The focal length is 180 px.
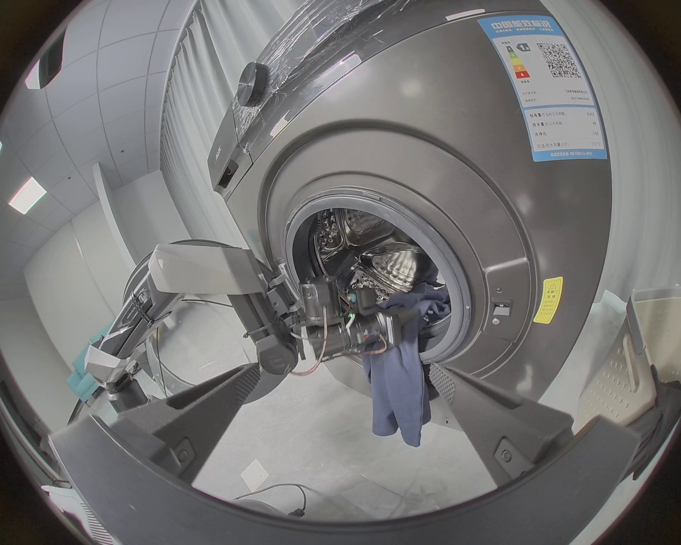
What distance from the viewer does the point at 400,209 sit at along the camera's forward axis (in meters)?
0.167

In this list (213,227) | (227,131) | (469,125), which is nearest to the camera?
(469,125)

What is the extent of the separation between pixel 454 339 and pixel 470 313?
0.053 metres

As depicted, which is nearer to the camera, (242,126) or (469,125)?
(469,125)

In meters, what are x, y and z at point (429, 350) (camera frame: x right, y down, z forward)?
(0.136, 0.121, 0.255)

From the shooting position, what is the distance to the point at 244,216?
35.8cm

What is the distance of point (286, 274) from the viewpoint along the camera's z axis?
38.8 centimetres

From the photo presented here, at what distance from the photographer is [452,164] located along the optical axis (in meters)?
0.117

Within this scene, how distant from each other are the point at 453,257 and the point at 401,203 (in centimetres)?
7.1

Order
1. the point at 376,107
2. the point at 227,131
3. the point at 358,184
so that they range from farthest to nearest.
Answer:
the point at 227,131, the point at 358,184, the point at 376,107

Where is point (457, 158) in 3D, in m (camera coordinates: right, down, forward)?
(0.088, -0.086, 0.111)

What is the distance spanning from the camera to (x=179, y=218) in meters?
2.921

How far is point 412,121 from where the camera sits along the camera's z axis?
0.367 ft

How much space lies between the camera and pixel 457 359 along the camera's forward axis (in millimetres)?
224

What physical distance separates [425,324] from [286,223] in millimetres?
322

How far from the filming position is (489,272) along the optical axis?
0.146 metres

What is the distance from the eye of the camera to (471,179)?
11.4 cm

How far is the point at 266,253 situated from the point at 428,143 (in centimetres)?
36.3

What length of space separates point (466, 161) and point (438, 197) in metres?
0.039

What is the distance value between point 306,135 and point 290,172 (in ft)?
0.208

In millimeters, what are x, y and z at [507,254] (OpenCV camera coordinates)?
(144, -15, 126)

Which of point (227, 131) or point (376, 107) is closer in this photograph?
point (376, 107)

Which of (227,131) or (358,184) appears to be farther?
(227,131)
